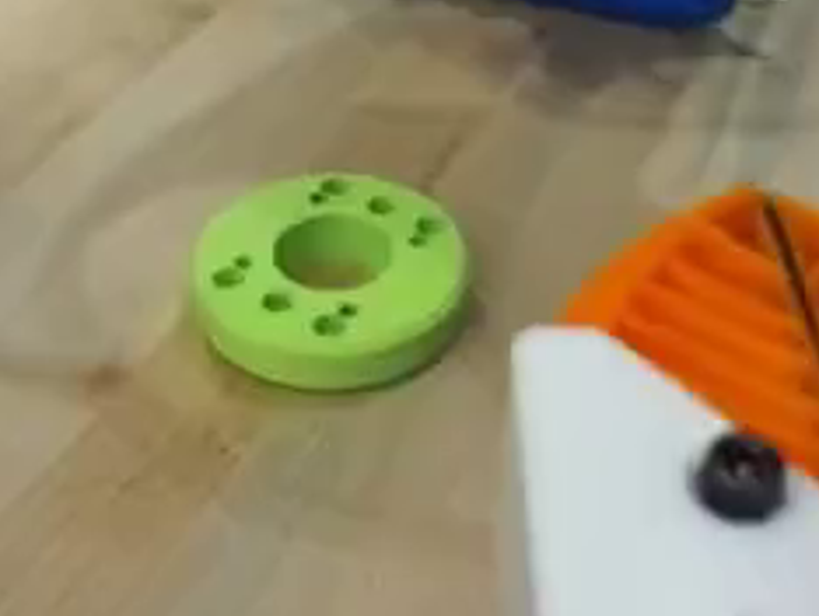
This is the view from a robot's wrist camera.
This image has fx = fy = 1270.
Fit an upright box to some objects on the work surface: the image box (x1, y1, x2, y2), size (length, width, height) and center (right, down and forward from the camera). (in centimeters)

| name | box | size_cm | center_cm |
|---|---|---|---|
| green plastic ring | [192, 172, 469, 392] | [8.5, 8.3, 2.1] | [-2.5, -0.6, 41.0] |

